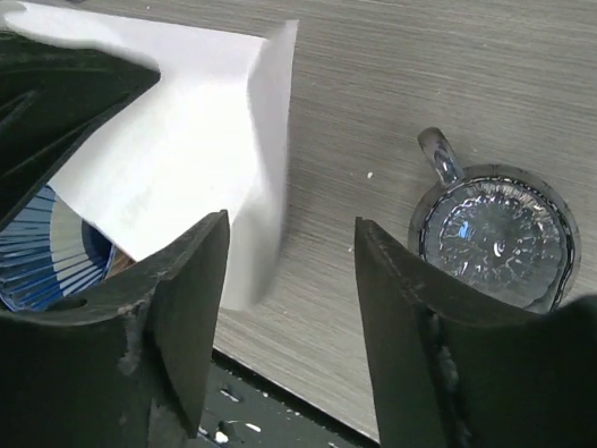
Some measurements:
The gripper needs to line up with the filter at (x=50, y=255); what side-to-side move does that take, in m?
0.145 m left.
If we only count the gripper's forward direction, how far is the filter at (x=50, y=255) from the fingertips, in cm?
4.9 cm.
